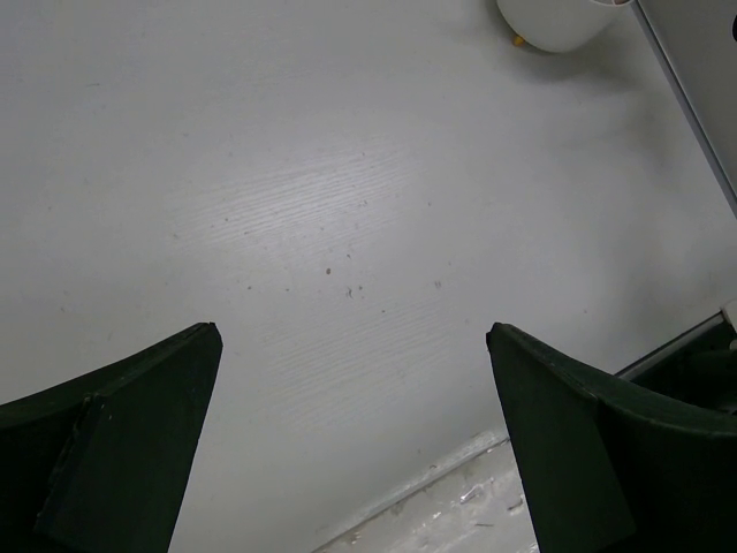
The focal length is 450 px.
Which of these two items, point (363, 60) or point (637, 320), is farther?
point (637, 320)

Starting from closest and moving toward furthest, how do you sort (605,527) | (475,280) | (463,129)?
(605,527), (475,280), (463,129)

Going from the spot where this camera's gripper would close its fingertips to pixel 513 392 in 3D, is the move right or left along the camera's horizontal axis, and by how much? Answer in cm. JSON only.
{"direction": "right", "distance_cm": 4.6}

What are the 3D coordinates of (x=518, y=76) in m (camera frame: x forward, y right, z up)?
(0.534, 0.176, 0.247)

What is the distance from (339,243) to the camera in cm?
41.4

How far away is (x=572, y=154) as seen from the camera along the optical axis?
0.54 metres

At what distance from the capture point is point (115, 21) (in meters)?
0.39

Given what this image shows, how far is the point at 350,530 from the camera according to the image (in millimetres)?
363

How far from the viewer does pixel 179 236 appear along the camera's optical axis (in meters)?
0.37

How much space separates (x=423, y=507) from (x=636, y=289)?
348 mm

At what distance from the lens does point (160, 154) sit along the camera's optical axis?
38.0cm

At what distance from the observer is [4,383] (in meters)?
0.31

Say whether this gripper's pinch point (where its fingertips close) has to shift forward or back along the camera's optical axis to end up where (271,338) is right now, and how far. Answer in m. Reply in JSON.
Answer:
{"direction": "forward", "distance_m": 0.227}

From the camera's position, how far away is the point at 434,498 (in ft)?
1.28

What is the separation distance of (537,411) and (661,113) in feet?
2.18

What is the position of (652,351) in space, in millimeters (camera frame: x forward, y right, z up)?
(508, 319, -78)

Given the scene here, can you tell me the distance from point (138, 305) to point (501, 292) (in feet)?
1.09

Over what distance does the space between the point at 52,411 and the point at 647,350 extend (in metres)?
0.57

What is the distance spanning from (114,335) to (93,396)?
292mm

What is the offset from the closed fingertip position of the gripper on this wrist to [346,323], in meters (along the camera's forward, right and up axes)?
(0.250, -0.017, -0.019)

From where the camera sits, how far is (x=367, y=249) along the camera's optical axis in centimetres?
42.2

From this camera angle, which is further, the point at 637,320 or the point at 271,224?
the point at 637,320

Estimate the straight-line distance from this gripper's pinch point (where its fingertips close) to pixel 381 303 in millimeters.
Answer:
265

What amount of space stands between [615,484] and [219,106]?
0.42 metres

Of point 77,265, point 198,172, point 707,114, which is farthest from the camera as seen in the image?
point 707,114

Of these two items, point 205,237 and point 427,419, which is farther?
point 427,419

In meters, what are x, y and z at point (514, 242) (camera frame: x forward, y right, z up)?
(0.478, 0.151, 0.043)
